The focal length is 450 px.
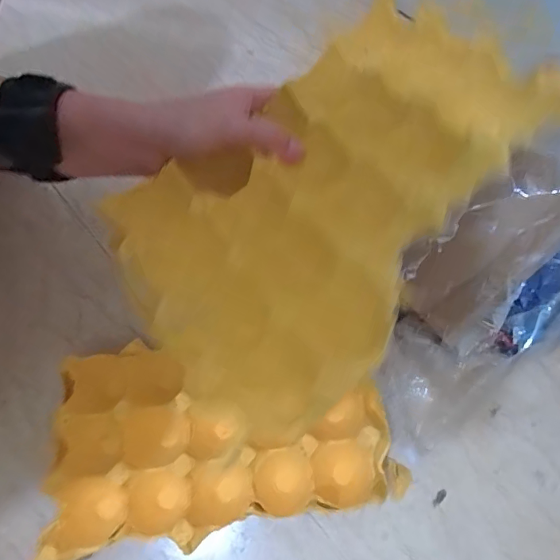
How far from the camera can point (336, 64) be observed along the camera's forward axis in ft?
1.039

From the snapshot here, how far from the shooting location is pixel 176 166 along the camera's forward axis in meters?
0.307

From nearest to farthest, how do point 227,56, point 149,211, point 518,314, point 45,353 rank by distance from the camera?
1. point 149,211
2. point 518,314
3. point 45,353
4. point 227,56

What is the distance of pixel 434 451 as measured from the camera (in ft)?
1.394

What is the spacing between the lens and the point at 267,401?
39.1cm

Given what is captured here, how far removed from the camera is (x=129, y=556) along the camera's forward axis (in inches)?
16.84

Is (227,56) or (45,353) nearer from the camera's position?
(45,353)

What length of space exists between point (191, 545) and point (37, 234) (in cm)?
36.1

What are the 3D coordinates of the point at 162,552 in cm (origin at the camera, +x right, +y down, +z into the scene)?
(-10.0, 23.4, 42.7)

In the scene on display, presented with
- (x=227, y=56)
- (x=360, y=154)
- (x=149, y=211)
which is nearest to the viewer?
(x=360, y=154)

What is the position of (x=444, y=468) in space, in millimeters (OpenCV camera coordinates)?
(153, 172, 423)

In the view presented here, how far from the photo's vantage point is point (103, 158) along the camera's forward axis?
31.3 cm

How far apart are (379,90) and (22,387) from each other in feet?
1.446

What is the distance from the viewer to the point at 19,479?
45.7cm

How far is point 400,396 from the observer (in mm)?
420

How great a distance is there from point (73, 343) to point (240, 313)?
0.985ft

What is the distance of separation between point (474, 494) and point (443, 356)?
12.6cm

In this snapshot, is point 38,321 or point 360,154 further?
point 38,321

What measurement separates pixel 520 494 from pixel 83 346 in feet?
1.453

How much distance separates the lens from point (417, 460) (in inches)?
16.67

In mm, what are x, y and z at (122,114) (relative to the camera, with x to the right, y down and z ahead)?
(-104, -111, 301)

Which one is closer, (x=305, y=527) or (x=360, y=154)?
(x=360, y=154)

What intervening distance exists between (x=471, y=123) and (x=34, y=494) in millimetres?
483
